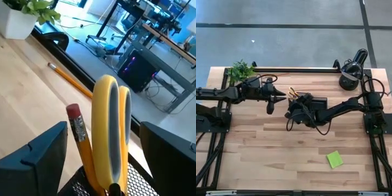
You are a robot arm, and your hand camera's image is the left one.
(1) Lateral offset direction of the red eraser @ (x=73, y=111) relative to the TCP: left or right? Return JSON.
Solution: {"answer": "left"}
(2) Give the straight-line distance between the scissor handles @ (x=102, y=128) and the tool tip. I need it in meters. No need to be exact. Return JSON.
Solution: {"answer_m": 0.02}
